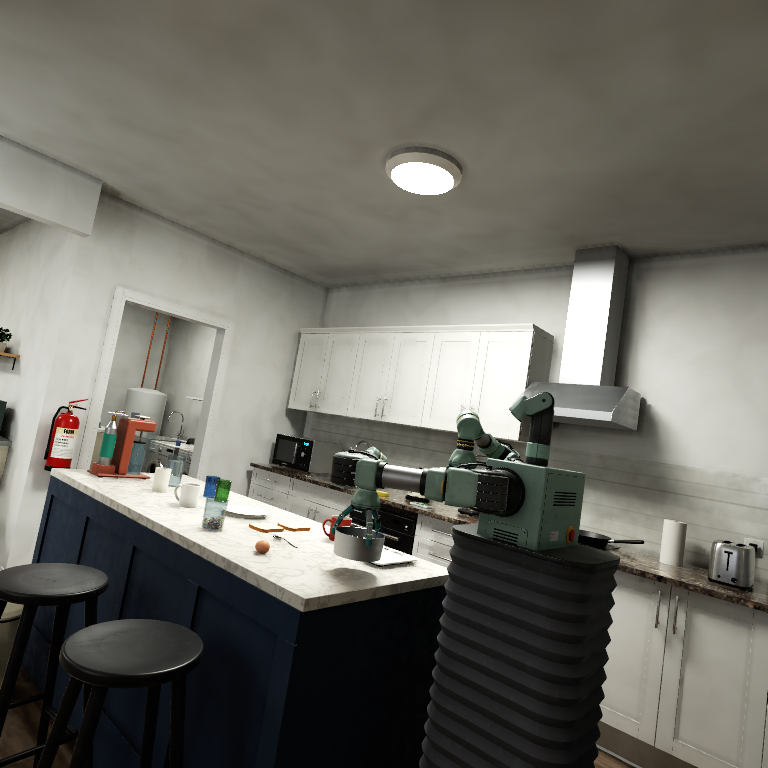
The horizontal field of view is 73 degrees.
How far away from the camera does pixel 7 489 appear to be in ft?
12.16

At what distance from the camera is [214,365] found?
14.833 feet

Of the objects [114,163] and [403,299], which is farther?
[403,299]

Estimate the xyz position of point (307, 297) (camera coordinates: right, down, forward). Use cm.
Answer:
(-75.9, -85.8, 517.5)

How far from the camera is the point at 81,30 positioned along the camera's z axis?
81.83 inches

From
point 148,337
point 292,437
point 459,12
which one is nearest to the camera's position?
point 459,12

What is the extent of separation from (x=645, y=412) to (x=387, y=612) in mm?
2323

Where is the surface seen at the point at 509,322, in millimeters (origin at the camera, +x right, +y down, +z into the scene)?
(945, -463, 3928)

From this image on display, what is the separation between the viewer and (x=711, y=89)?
6.067ft

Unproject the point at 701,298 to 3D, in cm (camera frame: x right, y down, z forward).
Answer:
(189.3, -51.0, 310.8)

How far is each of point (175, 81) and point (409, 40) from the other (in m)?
1.12

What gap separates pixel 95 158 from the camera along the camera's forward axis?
3223 millimetres

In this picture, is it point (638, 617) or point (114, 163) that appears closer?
point (638, 617)

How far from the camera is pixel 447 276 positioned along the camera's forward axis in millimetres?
4384

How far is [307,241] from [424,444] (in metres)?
1.86

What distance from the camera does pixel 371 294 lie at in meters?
4.95

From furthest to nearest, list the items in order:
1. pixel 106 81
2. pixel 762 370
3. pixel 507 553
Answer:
pixel 762 370, pixel 106 81, pixel 507 553

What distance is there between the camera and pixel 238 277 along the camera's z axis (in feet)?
15.05

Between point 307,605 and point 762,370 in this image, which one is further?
point 762,370

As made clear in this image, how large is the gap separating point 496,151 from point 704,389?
1827mm

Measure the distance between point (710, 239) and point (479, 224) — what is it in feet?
4.29

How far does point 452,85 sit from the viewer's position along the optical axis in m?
2.05

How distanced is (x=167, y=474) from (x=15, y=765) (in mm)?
1149
